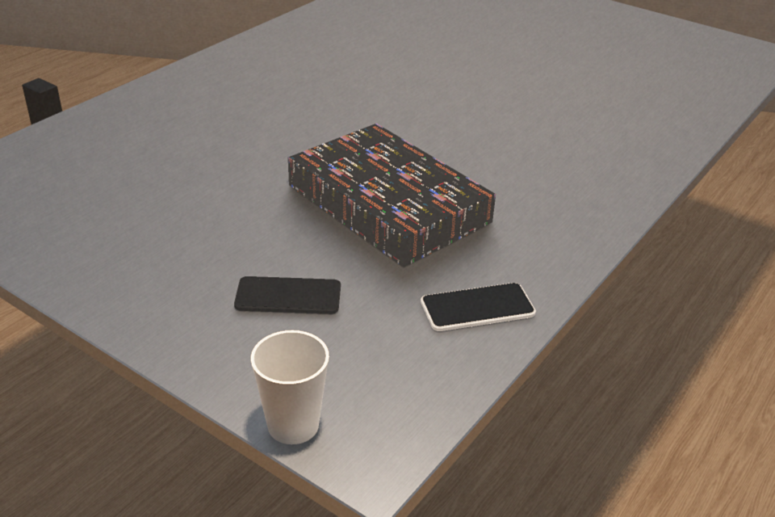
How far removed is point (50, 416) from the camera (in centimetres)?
217.2

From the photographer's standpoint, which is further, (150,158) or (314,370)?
(150,158)

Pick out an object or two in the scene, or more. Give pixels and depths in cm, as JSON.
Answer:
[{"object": "cup", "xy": [292, 398], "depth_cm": 98.4}, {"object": "phone", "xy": [477, 306], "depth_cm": 124.0}]

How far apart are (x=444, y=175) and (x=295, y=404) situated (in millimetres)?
556

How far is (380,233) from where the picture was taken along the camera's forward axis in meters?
1.331

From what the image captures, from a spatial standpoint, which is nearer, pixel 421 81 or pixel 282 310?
pixel 282 310

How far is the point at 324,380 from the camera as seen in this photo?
100.7cm

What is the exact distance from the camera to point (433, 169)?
1.439 metres

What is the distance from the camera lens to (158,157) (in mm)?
1549

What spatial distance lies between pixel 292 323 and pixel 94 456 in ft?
3.575

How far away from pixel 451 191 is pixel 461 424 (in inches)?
17.06

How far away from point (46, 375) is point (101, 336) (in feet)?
4.009

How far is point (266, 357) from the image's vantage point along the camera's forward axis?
1031mm

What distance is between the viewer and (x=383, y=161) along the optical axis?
145.2 centimetres

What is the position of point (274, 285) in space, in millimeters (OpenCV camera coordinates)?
(-160, 38, 1264)

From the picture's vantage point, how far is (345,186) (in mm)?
1391

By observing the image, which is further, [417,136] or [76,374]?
[76,374]

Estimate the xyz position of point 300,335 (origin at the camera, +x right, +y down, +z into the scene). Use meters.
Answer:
(-0.100, 0.089, 1.033)
